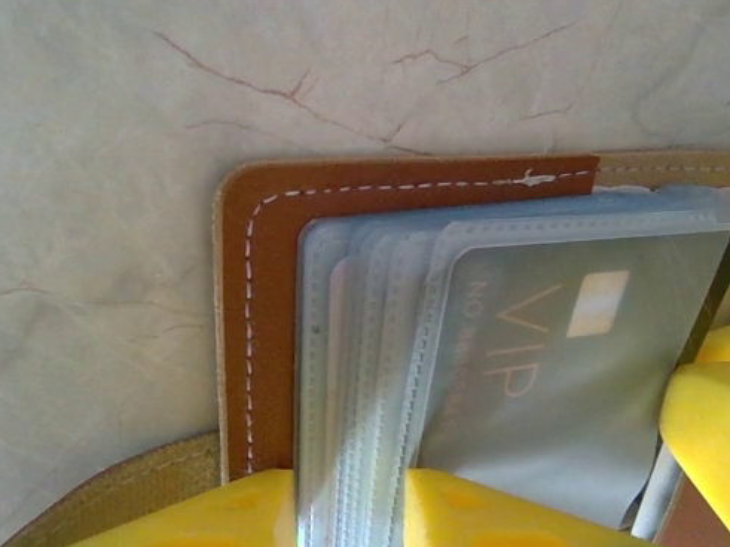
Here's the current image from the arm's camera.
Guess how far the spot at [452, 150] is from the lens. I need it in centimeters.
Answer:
It's about 8.3 centimeters away.
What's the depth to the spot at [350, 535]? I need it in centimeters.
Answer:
Maybe 9.2 centimeters.
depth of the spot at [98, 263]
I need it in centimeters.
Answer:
The camera is 7.0 centimeters from the spot at [98, 263].
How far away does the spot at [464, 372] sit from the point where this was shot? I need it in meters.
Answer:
It's about 0.083 meters away.
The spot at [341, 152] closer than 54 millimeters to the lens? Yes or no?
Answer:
no
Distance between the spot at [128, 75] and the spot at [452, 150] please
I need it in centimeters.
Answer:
Around 4.3 centimeters, point to point.
